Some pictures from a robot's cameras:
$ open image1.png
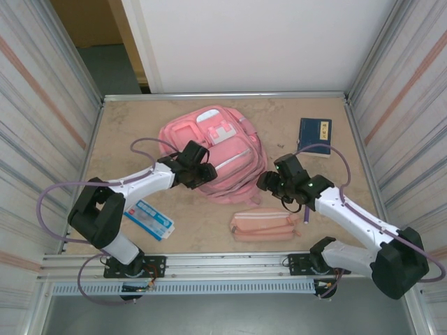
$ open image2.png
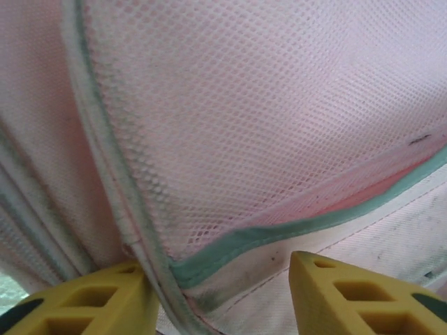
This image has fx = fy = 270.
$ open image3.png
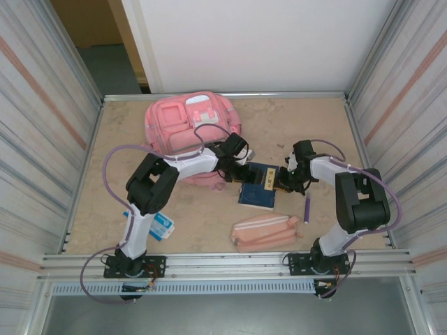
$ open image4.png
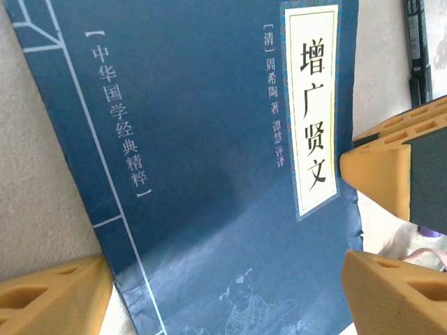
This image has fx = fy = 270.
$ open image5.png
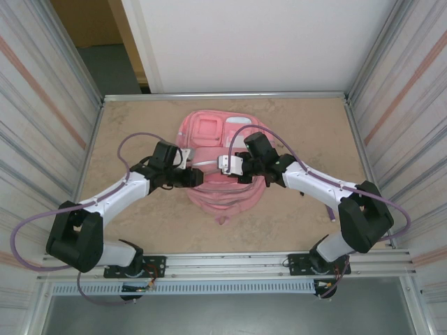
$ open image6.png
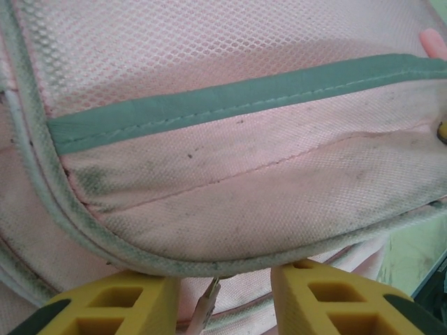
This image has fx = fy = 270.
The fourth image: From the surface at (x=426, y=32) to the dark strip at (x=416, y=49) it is 1.1 cm.
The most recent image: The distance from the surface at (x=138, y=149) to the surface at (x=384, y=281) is 34.8 cm.
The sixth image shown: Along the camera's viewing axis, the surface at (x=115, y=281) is 7.3 cm out.
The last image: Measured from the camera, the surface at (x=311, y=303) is 6.1 cm away.
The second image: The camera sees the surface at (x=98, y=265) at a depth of 8.8 cm.
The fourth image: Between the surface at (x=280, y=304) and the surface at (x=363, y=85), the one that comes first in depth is the surface at (x=280, y=304).
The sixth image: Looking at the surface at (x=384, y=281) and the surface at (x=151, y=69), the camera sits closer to the surface at (x=151, y=69).
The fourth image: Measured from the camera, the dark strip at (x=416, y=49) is 18.1 cm away.
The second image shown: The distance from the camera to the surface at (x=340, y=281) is 7.1 cm.
